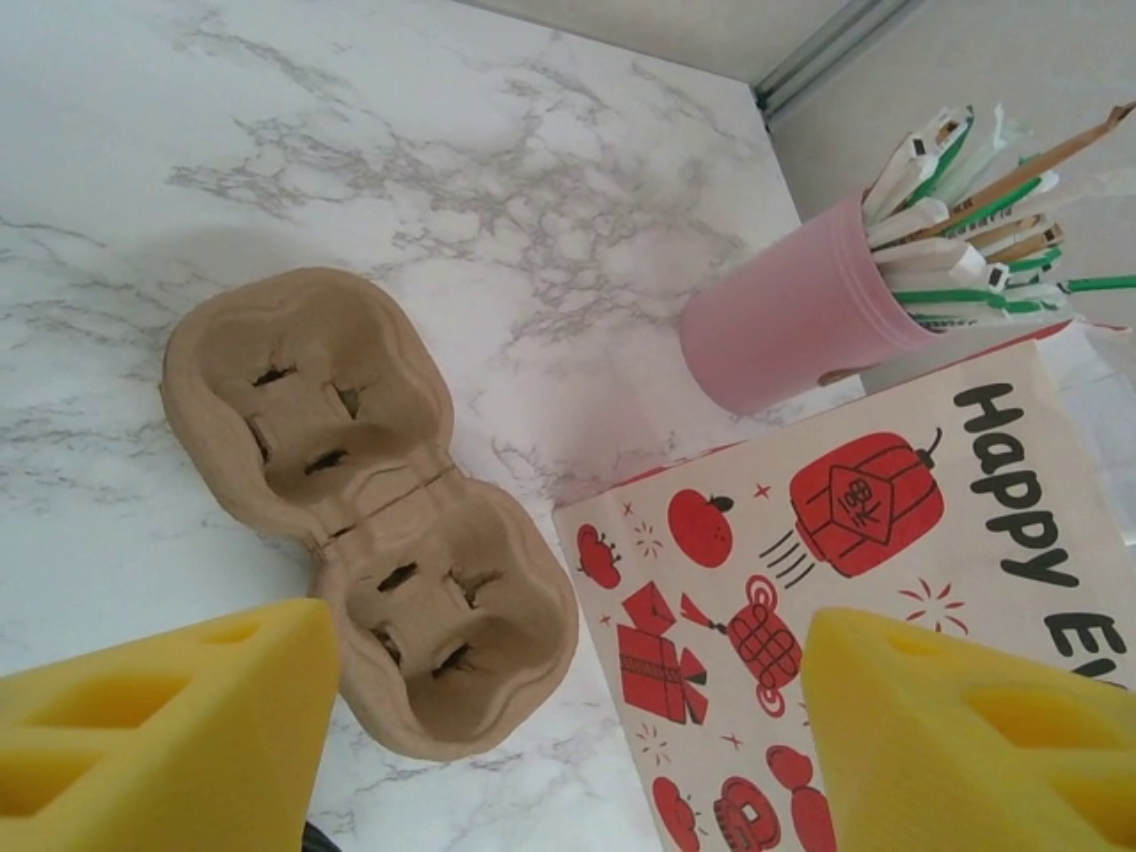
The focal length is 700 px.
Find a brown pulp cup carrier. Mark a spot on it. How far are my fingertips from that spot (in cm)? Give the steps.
Where the fingertips would meet: pixel (572, 639), depth ≈ 9.5 cm
Brown pulp cup carrier: pixel (355, 515), depth ≈ 28.1 cm
Ahead = object depth - fingertip depth = 28.1 - 9.5 = 18.6 cm
Right of the fingertips ≈ -8.6 cm
Down from the fingertips ≈ 0.8 cm
Distance = √(ahead² + right² + down²) = √(18.6² + (-8.6)² + 0.8²) = 20.5 cm
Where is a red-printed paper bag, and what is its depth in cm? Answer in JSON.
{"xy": [852, 586], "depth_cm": 26.6}
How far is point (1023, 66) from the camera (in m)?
0.589
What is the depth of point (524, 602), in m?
0.328
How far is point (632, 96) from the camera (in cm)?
59.0
